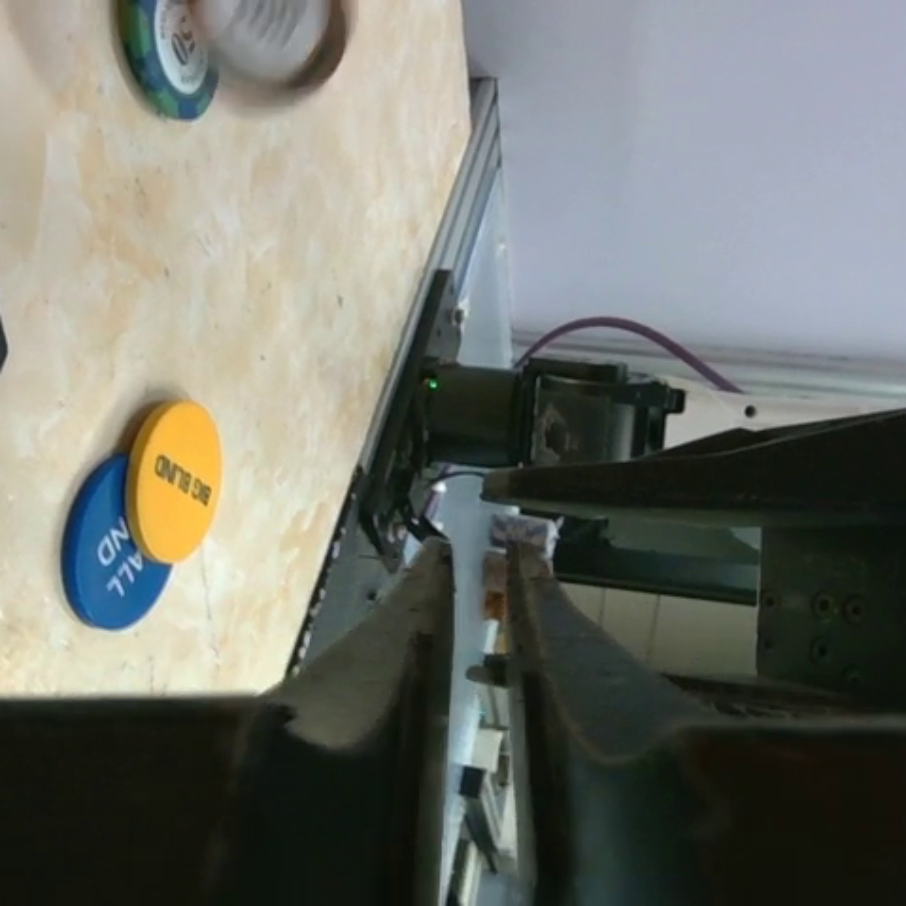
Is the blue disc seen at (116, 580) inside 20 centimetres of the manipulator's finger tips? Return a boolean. true
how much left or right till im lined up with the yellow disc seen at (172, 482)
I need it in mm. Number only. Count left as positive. 87
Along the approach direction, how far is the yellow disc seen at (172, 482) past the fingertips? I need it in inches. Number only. 2.4
